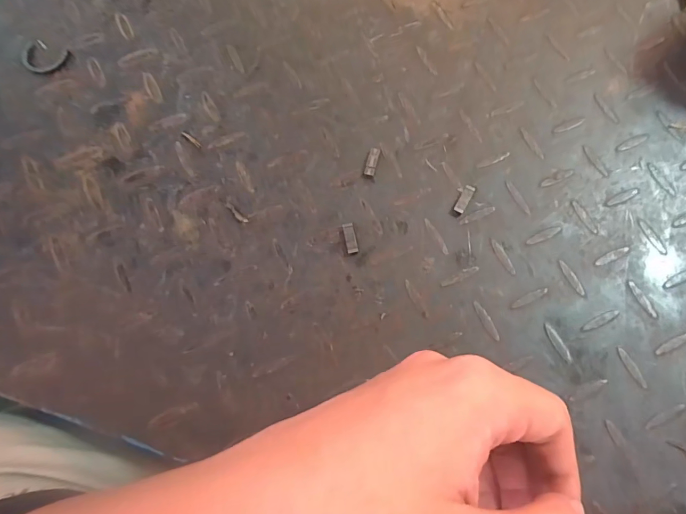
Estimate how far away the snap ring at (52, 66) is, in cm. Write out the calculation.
Opposite edges: (20, 55), (71, 55)
True size: about 3.4 cm
Apparent size = 71 - 20 = 51 px
Focal length: about 400 px
Distance from the camera = focal length * true size / apparent size = 400 * 3.4 / 51 = 26.7 cm
